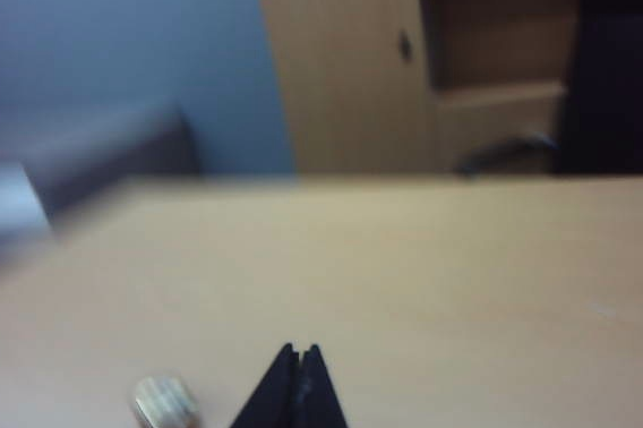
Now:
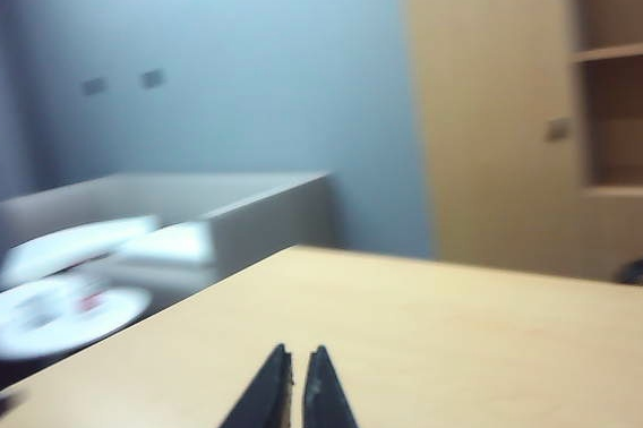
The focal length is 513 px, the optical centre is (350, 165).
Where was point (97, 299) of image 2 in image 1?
out of view
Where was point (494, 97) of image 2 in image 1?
[345, 16]
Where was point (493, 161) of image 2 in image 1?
[347, 81]
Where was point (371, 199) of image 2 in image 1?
[230, 127]
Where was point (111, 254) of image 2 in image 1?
out of view
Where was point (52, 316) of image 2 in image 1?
out of view
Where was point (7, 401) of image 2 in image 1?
out of view
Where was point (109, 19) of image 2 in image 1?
out of view
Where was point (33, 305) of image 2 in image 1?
out of view
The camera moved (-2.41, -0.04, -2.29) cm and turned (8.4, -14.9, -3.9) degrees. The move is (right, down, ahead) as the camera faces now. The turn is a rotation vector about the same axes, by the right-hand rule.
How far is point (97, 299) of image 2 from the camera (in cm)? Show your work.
Match in image 1: out of view, so can't triangulate
Depth by eye: about 164.4 cm
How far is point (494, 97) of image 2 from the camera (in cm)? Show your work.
Match in image 1: (345, 16)
Lens distortion: small
Without the rotation = (345, 16) rotated by (-8.4, 14.9, 3.9) degrees = (487, 96)
Shift in x = 487 - 494 = -7 px, too small to triangulate
Depth by eye: about 167.5 cm
